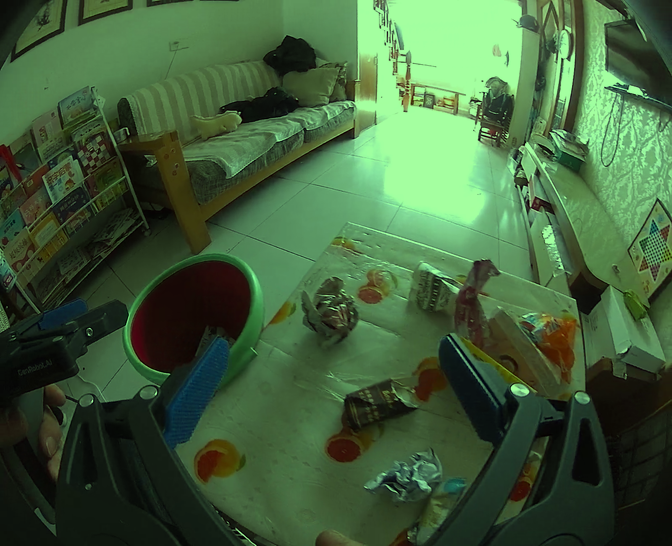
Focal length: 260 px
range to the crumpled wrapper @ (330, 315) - 31.4 centimeters
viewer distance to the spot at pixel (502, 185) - 169.0 centimeters
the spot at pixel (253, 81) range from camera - 156.8 centimeters
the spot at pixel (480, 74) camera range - 292.1 centimeters
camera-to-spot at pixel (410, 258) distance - 45.7 centimeters
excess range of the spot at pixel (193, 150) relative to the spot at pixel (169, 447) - 111.3 centimeters
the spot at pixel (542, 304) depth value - 36.3 centimeters
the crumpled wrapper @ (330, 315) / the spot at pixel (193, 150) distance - 132.0 centimeters
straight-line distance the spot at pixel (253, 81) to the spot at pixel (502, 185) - 212.3 centimeters
